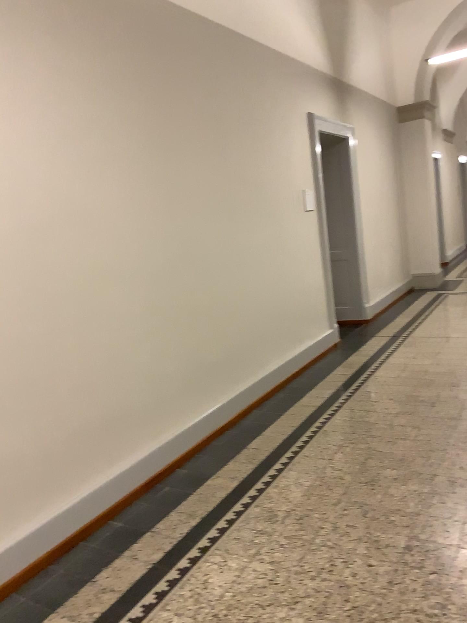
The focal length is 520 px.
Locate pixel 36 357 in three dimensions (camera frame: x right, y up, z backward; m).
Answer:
(-0.94, -0.25, -2.47)

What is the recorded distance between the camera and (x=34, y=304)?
2.47 m

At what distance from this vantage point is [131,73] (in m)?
3.09

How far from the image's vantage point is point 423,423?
3469 mm

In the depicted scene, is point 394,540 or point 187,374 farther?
point 187,374

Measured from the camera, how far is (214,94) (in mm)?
3842

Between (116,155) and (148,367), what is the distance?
1.26 metres

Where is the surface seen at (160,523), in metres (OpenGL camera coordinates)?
(-0.37, -1.12, -2.66)

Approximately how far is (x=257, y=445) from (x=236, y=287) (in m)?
1.23

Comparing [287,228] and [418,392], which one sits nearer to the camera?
[418,392]

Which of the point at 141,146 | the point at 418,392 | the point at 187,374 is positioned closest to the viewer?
the point at 141,146

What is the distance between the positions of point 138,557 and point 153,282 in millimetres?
1546

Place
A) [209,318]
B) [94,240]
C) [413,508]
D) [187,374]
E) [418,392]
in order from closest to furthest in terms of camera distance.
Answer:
1. [413,508]
2. [94,240]
3. [187,374]
4. [209,318]
5. [418,392]

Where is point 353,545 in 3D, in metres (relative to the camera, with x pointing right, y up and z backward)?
(0.54, -1.08, -2.31)

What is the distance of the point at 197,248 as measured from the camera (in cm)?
361

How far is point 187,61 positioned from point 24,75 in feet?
4.70

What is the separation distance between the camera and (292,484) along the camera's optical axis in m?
2.91

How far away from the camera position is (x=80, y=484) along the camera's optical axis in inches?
105

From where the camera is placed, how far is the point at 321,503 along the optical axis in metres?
2.68

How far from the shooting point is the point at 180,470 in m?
3.23

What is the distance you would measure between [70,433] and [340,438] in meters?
1.75

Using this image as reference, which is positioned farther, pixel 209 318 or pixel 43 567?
pixel 209 318

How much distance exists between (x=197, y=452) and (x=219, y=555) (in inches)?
44.0
